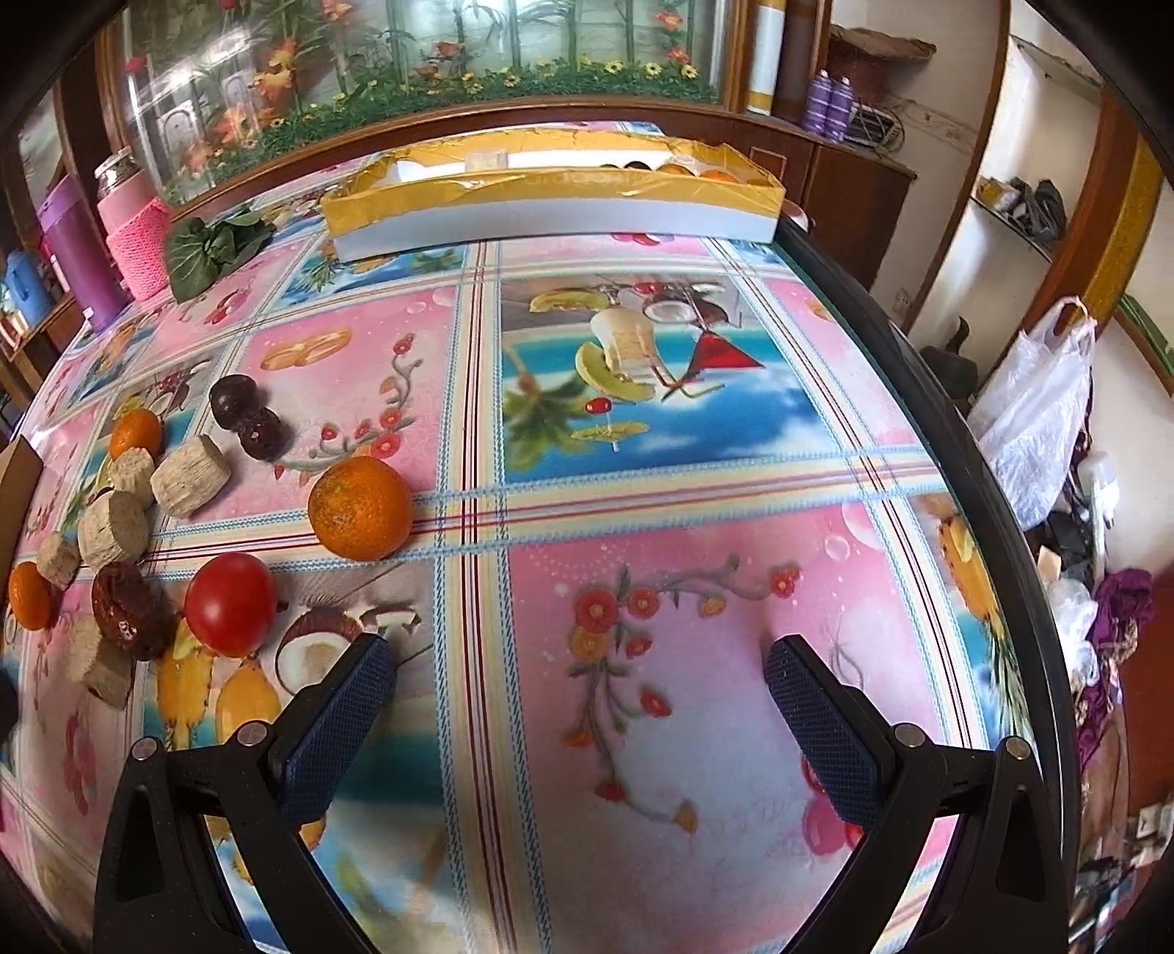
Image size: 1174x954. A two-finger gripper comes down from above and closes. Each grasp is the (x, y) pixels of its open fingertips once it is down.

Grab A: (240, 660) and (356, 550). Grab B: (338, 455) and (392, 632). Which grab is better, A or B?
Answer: B

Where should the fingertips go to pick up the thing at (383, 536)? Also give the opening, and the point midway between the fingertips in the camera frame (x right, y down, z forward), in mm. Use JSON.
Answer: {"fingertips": [[307, 578], [437, 473]], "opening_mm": 53, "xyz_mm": [-64, 6, 127]}

